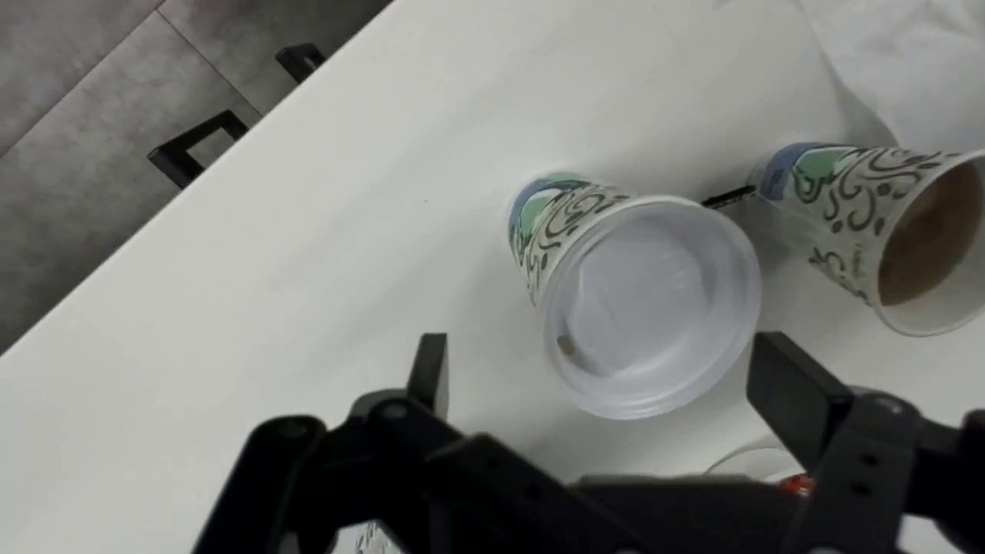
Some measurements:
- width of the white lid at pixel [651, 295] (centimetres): 8.8
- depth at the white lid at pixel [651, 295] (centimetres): 22.7
